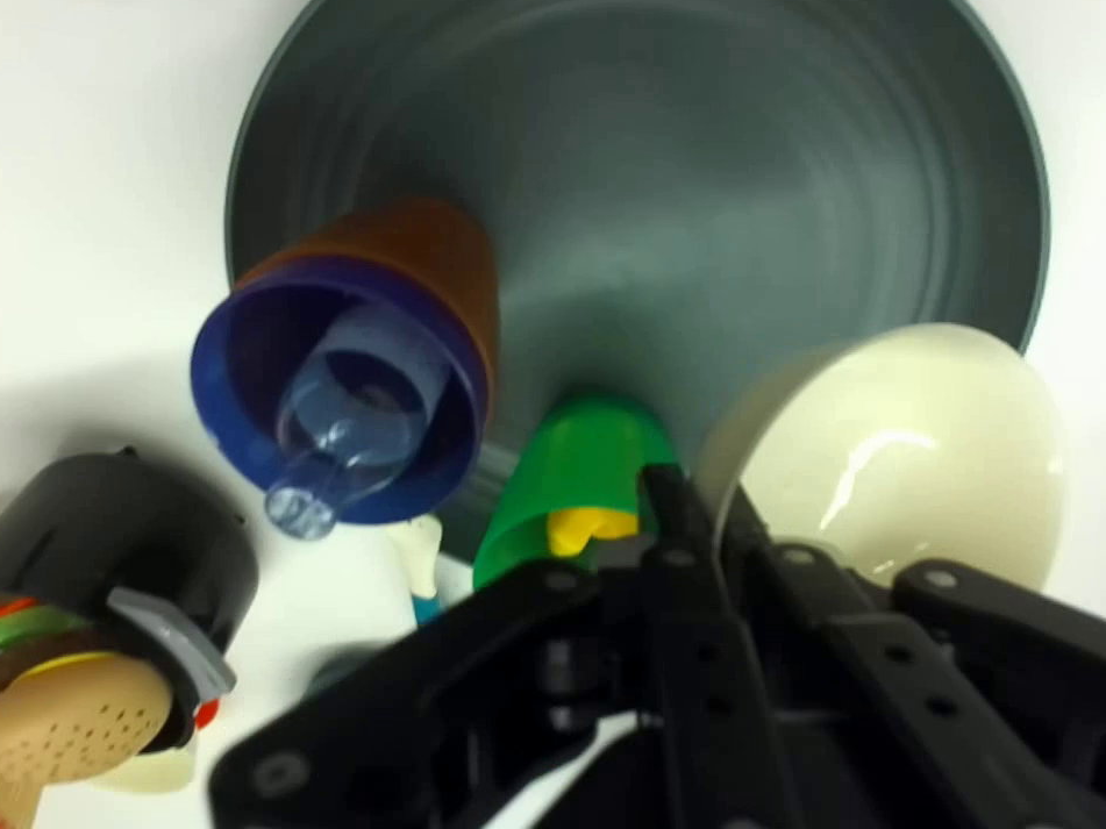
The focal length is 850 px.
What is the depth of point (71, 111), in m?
0.287
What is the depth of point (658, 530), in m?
0.143
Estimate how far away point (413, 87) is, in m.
0.258
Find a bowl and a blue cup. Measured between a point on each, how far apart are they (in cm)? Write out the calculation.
Bowl: at (925, 463), depth ≈ 17.2 cm
Blue cup: at (238, 364), depth ≈ 21.8 cm
Difference across the image ≈ 15.5 cm
Depth difference = 21.8 − 17.2 = 4.6 cm
Distance = √(difference across the image² + depth difference²) = √(15.5² + 4.6²) = 16.2 cm
